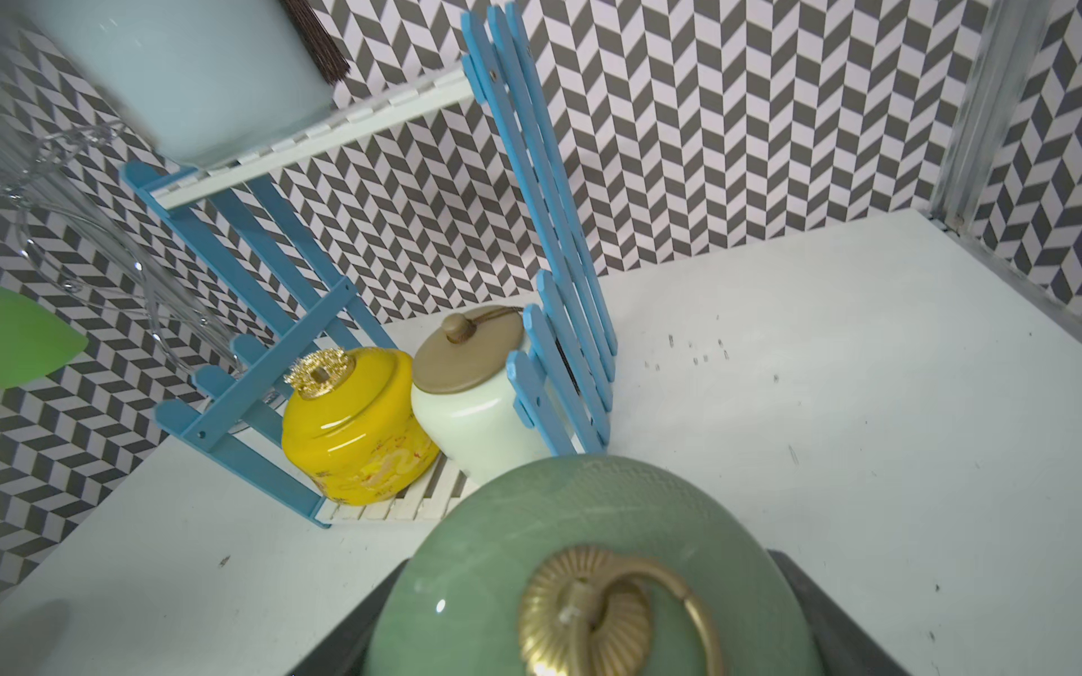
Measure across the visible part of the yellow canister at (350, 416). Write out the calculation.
True size ~ 13.1 cm
Opposite edges: (330, 349), (376, 501)
Size in the image = sqrt((376 - 330)**2 + (501 - 349)**2) = 159 px
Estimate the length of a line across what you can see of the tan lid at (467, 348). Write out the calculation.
True size ~ 6.0 cm
Opposite edges: (459, 313), (476, 385)
Size in the image = sqrt((476 - 459)**2 + (385 - 313)**2) = 74 px
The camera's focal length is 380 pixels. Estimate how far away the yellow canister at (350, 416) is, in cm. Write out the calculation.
Depth = focal length * true size / size in the image = 380 * 13.1 / 159 = 31.3 cm
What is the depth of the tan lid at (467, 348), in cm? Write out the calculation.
Depth = focal length * true size / size in the image = 380 * 6.0 / 74 = 30.8 cm
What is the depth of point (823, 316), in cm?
38.8
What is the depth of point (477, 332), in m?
0.30
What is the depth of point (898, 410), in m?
0.30
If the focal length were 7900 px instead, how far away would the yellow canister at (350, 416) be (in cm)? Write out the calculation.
Depth = focal length * true size / size in the image = 7900 * 13.1 / 159 = 650.9 cm
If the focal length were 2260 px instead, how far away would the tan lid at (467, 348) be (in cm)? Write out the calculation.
Depth = focal length * true size / size in the image = 2260 * 6.0 / 74 = 183.2 cm
